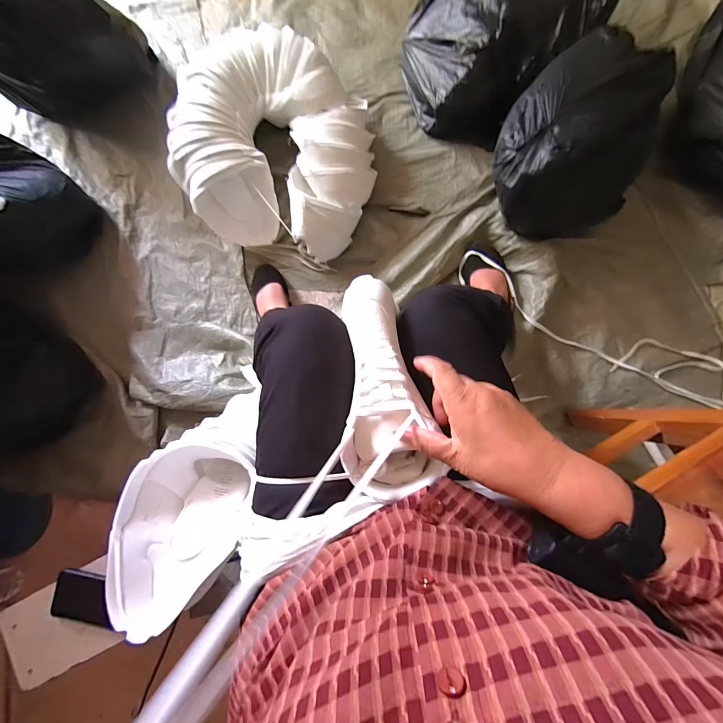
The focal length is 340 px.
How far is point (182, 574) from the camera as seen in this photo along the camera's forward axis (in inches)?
16.22

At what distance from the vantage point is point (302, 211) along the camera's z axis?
0.764 m

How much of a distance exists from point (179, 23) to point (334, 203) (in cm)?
80.8

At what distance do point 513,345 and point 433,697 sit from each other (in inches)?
29.14

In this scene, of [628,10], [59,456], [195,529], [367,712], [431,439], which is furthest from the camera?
[628,10]

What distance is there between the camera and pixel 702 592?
0.223m

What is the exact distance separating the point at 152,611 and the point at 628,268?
3.662 feet

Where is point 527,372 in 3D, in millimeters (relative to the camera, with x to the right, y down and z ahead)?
(397, 27, 815)

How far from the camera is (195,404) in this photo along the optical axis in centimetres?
79.9

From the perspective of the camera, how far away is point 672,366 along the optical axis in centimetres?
80.6

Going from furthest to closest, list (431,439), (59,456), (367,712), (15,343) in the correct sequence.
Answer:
(59,456)
(15,343)
(431,439)
(367,712)

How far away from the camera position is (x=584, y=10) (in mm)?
749

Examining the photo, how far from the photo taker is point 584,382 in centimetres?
82.1

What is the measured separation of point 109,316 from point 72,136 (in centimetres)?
55.4

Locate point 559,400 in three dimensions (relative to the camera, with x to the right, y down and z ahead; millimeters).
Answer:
(477, 95, 821)

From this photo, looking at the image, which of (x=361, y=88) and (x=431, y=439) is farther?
(x=361, y=88)

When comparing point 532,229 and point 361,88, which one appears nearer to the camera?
point 532,229

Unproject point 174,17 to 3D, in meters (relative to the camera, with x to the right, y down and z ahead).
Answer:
(-0.549, -1.012, 1.004)

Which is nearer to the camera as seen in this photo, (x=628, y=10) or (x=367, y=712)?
(x=367, y=712)

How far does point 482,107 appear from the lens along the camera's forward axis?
81.9 centimetres

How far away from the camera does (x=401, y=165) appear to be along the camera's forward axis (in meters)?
0.849

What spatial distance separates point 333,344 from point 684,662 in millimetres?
326

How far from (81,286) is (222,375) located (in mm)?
464
